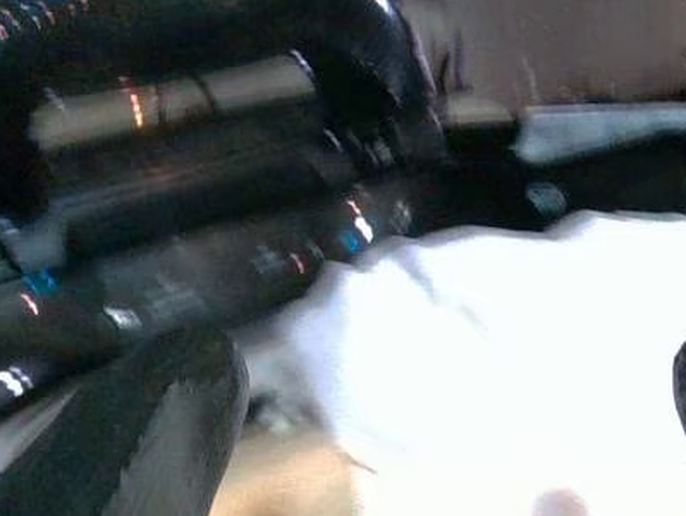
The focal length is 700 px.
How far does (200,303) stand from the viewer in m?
0.604

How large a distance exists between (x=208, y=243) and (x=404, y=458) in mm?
422

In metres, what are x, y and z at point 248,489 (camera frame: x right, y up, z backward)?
(-0.028, -0.069, -0.206)

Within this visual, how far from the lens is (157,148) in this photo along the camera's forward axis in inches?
22.62

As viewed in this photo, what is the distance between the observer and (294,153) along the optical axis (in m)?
0.613

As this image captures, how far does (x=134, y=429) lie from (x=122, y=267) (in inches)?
20.75

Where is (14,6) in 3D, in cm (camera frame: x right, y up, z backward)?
(-21.4, 16.5, -48.1)

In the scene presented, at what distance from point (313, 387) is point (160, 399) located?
161 mm

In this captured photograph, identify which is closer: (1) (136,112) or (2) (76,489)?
(2) (76,489)

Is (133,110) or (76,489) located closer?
(76,489)

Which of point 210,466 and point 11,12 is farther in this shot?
point 11,12

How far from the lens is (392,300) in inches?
9.67

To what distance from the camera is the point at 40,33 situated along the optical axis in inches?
19.16

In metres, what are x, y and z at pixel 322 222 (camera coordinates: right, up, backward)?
(-0.017, 0.031, -0.633)

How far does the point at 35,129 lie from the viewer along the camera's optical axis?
1.644ft

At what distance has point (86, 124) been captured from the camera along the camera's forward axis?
1.713 ft

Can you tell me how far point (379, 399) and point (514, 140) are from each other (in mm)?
387

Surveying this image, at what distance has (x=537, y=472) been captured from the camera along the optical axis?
205 mm

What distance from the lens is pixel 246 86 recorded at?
1.849ft

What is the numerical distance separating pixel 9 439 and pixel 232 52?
324 mm

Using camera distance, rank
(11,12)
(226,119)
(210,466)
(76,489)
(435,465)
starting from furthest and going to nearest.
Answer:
(226,119) > (11,12) > (435,465) > (210,466) > (76,489)

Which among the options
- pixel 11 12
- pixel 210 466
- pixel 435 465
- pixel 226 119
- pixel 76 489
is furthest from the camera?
pixel 226 119

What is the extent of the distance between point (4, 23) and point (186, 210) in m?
0.183
